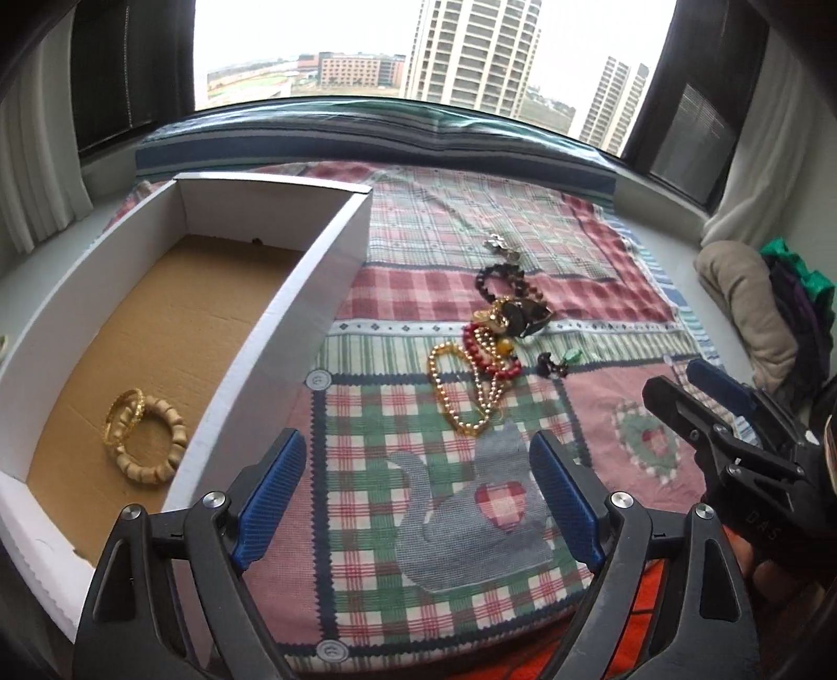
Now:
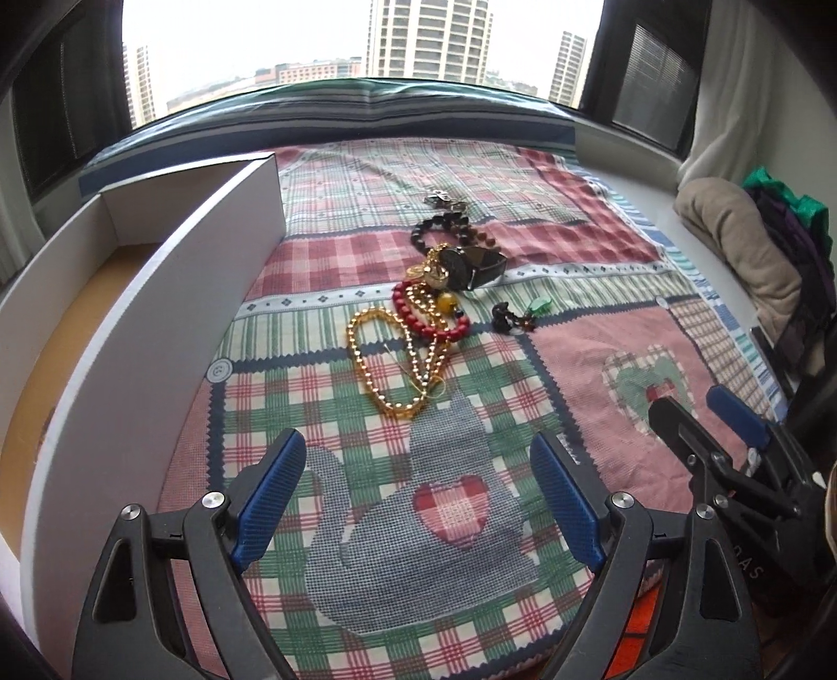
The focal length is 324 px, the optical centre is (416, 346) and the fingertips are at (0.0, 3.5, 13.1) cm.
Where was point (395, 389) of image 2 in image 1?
[465, 412]
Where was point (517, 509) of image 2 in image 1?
[544, 508]
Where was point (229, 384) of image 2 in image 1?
[329, 393]
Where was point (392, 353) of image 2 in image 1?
[463, 383]
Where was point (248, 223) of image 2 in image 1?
[345, 253]
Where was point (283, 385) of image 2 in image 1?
[377, 399]
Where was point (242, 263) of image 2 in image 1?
[340, 287]
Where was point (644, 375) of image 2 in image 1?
[642, 421]
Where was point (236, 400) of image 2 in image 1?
[336, 408]
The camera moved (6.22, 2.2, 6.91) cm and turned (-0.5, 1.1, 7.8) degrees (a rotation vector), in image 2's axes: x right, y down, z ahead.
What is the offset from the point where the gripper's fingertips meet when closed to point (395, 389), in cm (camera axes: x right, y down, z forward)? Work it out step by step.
In image 1: (465, 412)
Lens distortion: small
With the camera's turn undone = (465, 412) rotated by (0.5, -1.1, -7.8) degrees = (467, 402)
Disparity in x = 467 - 395 = 72 px
Pixels from centre = 467 - 416 = 51 px
Depth = (focal length × move right - pixels from centre × move ahead) / disparity = (324 × 6.22 - 51 × 6.91) / 72 = (2015.28 - 352.41) / 72 = 1662.87 / 72 = 23.1 cm
Right of the camera = (x - centre x) × depth / focal length = (395 - 416) × 23.1 / 324 = -1.5 cm
Down from the camera = (y - centre y) × depth / focal length = (389 - 346) × 23.1 / 324 = 3.1 cm
From the fingertips = (right, down, depth) - fingertips = (-1.5, 3.1, 23.1) - (0.0, 3.5, 13.1) = (-1.5, -0.4, 10.0) cm
Between the fingers? no
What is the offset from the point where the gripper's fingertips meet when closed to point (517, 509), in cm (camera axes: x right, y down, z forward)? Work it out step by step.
In image 1: (544, 508)
Lens distortion: too large to triangulate
Estimated depth ≈ 17.3 cm
Right of the camera ≈ 6.2 cm
Down from the camera ≈ 9.9 cm
From the fingertips = (right, down, depth) - fingertips = (6.2, 9.9, 17.3) - (0.0, 3.5, 13.1) = (6.2, 6.4, 4.2) cm
Between the fingers? no
